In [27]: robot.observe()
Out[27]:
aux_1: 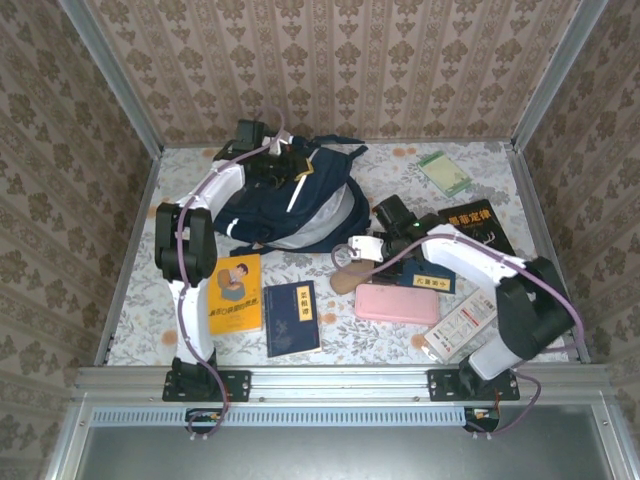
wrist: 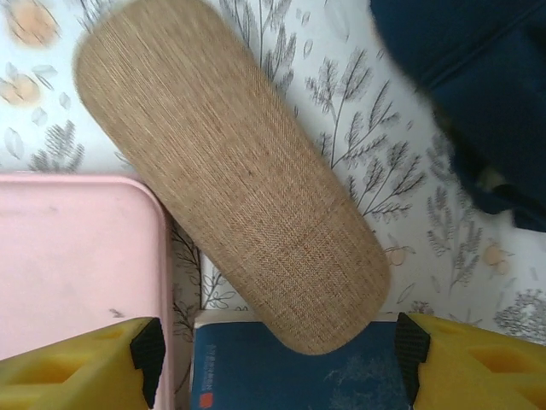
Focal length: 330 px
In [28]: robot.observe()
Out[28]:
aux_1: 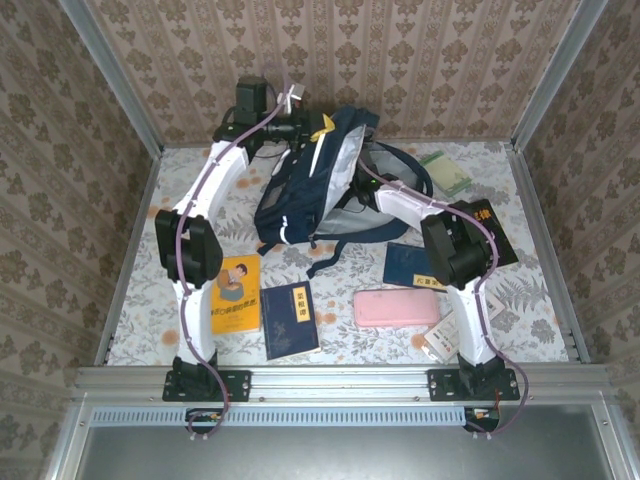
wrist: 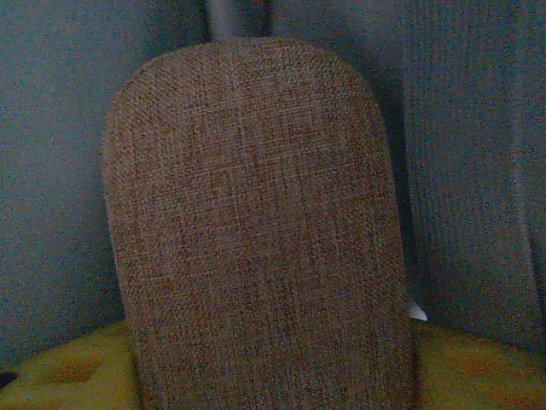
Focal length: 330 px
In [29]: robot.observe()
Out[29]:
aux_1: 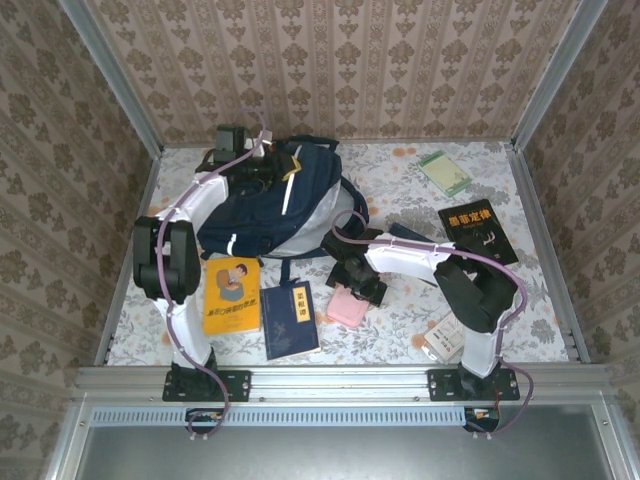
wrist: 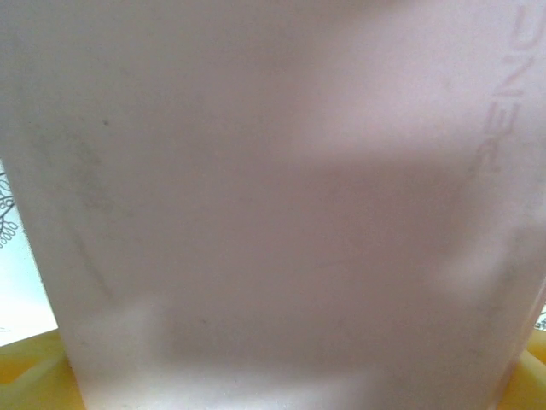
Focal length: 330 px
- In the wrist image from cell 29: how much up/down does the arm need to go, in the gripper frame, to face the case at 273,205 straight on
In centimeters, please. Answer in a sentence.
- In the gripper frame, the vertical correction needed to align with the case at 273,205 is 5.0 cm up.
